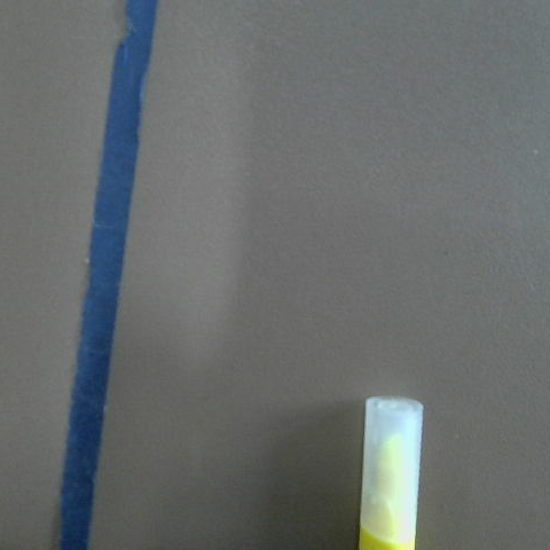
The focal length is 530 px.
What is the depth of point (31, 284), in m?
0.154
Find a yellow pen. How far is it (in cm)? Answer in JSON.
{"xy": [392, 434], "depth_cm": 15.0}
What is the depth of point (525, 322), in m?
0.155
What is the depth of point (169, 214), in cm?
15.3
